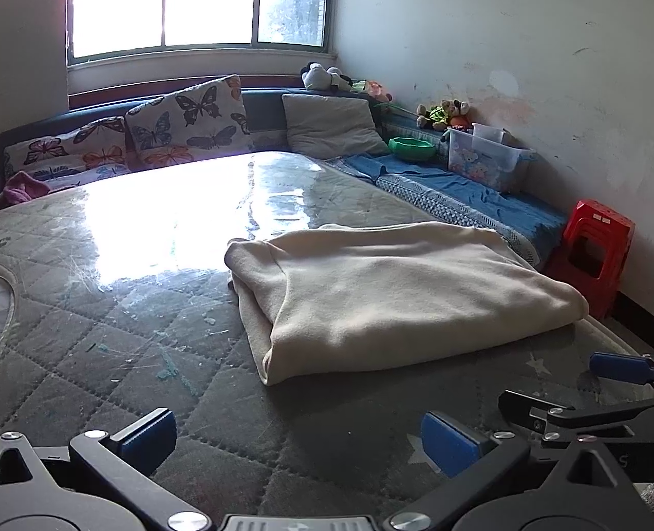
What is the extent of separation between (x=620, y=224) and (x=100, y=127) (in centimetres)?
229.7

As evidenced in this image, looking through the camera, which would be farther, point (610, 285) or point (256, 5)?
point (256, 5)

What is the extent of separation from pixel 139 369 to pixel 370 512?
15.0cm

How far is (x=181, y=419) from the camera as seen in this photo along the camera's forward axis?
0.564 ft

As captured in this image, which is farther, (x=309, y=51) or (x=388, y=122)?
(x=309, y=51)

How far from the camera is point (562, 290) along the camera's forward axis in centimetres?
27.6

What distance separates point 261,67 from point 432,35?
125.2 cm

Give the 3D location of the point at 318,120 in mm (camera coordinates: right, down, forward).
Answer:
(-39, -836, 2077)

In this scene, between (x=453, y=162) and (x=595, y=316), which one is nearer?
(x=595, y=316)

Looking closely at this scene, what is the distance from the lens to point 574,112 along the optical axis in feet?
4.945

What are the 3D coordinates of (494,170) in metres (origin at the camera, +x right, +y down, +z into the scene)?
(0.839, -0.496, 1.749)

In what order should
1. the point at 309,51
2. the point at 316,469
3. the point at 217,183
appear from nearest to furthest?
the point at 316,469 → the point at 217,183 → the point at 309,51

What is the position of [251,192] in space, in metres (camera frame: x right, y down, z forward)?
(-0.095, -0.095, 0.480)

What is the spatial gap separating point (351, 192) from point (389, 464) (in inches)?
15.43

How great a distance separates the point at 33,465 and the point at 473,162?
205.2cm

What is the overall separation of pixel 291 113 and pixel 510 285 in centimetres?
199.6

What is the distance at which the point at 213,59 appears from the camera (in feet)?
7.683

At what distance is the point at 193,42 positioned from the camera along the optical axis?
2310mm

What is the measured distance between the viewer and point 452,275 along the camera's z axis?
0.280 metres

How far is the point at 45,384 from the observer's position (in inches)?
6.82

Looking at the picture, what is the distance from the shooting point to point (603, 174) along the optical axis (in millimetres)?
1465

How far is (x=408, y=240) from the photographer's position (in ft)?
1.102

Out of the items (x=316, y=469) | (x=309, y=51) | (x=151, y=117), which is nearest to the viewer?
(x=316, y=469)
